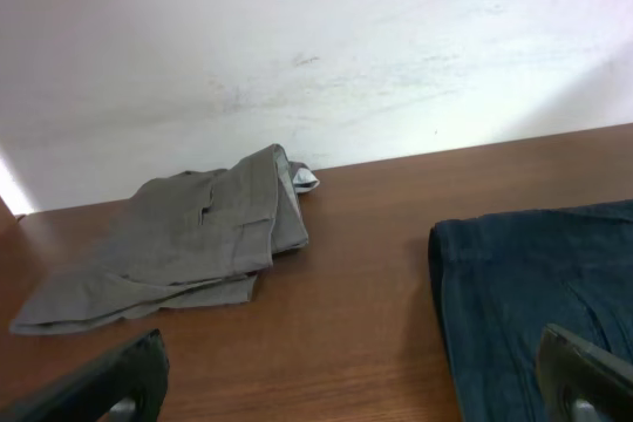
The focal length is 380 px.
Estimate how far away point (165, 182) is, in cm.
57.2
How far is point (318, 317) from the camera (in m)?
0.341
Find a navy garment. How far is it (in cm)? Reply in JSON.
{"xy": [608, 270], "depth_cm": 31.2}
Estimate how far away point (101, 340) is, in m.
0.354
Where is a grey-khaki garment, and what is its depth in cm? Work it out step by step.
Location: (203, 226)
Edges: (40, 286), (299, 212)
Size in the image = √((299 - 40)² + (286 - 212)²) = 269 px
Actual size ≈ 28.9 cm
Depth = focal length × actual size / size in the image = 380 × 28.9 / 269 = 40.8 cm
